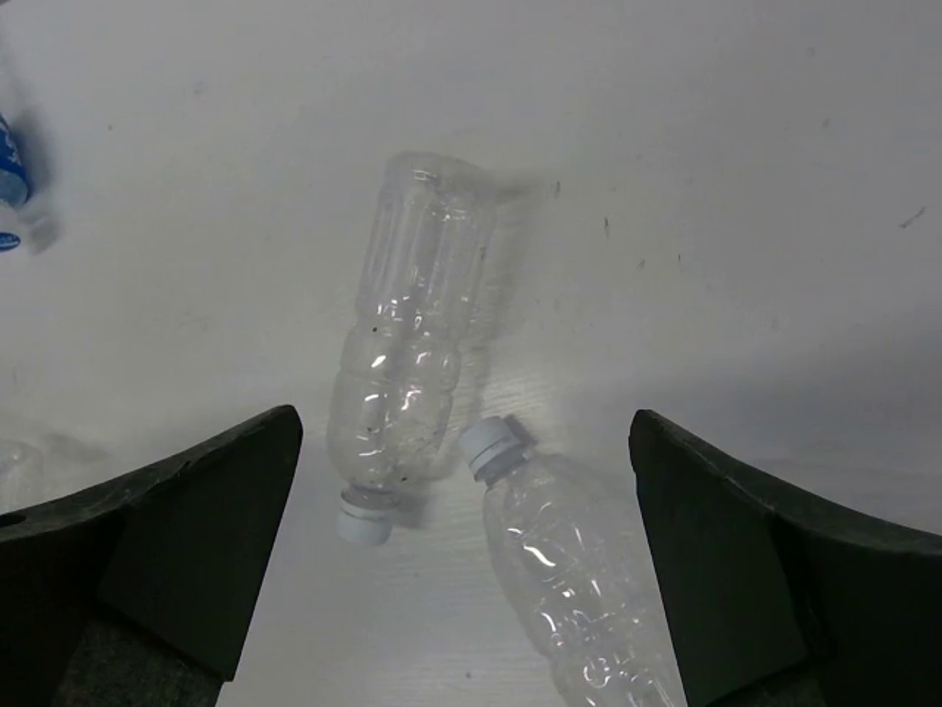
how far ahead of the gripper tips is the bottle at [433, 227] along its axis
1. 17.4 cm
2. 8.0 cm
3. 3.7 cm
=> 1. 17.4 cm
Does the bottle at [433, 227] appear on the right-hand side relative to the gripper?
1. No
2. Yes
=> 1. No
